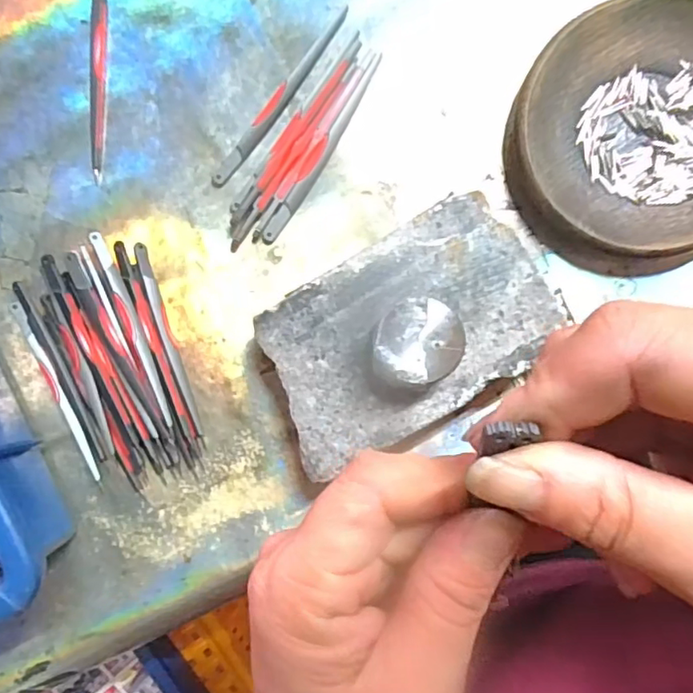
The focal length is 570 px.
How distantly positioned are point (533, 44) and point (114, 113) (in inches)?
8.20

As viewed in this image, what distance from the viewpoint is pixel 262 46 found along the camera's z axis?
0.29m

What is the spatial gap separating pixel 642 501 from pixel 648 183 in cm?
20.5

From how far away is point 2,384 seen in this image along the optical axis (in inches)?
11.39

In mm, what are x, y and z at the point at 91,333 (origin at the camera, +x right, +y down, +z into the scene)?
(-127, -6, 276)

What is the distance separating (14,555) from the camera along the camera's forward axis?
0.711ft

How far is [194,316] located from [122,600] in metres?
0.15

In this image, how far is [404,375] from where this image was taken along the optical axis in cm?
22.9

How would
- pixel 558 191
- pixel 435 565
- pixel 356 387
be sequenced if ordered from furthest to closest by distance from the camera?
1. pixel 558 191
2. pixel 356 387
3. pixel 435 565

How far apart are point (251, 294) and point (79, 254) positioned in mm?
88

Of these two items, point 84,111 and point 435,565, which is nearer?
point 435,565

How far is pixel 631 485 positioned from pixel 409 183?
19.9 cm

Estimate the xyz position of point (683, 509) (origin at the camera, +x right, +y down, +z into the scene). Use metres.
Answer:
(0.069, 0.034, 0.125)

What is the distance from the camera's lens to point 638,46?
0.28 metres

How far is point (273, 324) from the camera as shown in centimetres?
25.1

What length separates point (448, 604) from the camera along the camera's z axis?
15.0cm

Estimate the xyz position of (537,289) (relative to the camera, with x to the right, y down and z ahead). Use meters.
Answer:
(0.078, -0.023, 0.248)

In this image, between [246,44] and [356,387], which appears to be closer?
[356,387]

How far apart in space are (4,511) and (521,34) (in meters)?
0.32

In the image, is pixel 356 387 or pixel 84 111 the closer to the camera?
pixel 356 387

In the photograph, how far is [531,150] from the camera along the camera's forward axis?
27.6cm

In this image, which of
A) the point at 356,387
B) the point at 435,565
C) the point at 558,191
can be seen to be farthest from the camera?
the point at 558,191

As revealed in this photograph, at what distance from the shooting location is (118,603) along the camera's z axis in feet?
0.94
